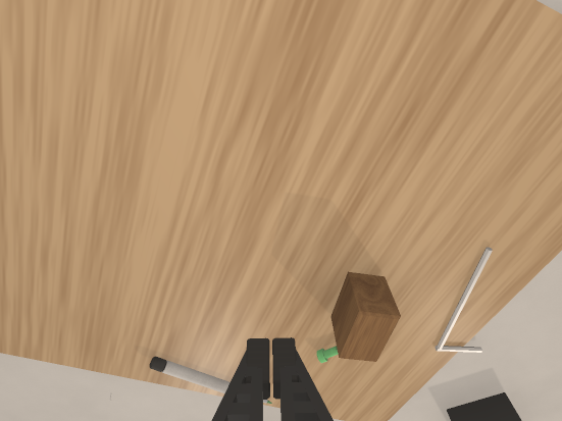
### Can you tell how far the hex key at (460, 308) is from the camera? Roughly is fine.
20 cm

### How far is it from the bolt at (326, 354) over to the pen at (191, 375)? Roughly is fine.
9 cm

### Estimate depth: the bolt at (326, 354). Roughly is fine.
21 cm

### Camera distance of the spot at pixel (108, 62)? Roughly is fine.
13 cm

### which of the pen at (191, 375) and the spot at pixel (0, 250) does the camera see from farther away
the pen at (191, 375)

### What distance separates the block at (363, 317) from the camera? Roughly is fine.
16 cm

